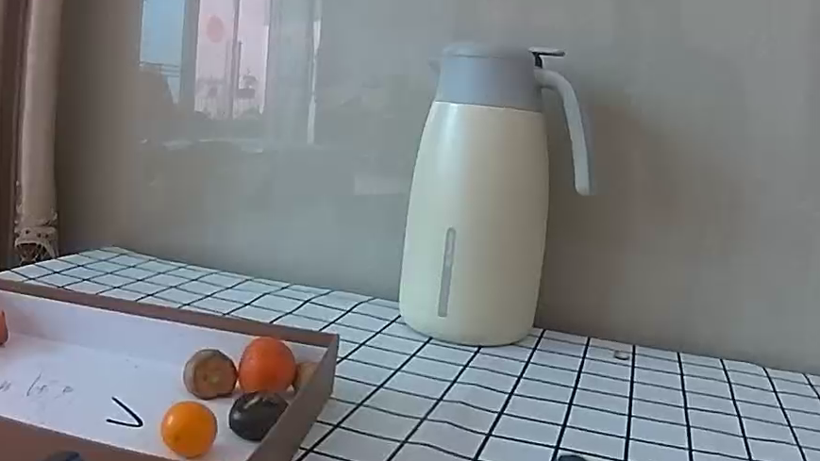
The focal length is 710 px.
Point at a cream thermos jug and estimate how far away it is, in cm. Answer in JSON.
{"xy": [476, 200], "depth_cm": 61.7}
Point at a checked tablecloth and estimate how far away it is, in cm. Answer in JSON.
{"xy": [669, 454], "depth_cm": 44.4}
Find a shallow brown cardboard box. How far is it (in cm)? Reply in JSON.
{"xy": [37, 436], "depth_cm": 32.8}
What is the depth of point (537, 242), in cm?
64.1
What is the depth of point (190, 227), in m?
0.903
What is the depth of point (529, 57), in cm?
59.7
